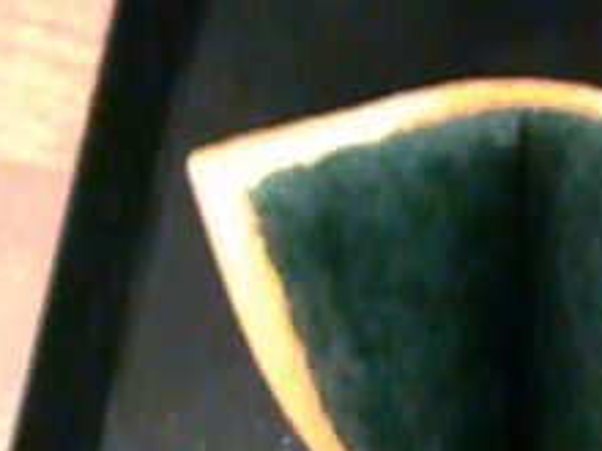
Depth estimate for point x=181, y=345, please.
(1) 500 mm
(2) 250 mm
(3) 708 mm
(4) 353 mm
2
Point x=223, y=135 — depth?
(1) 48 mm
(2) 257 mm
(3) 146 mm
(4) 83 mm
2
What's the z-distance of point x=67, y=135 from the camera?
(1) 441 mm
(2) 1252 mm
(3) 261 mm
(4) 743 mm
3
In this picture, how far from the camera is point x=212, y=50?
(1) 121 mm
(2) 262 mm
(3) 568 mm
2
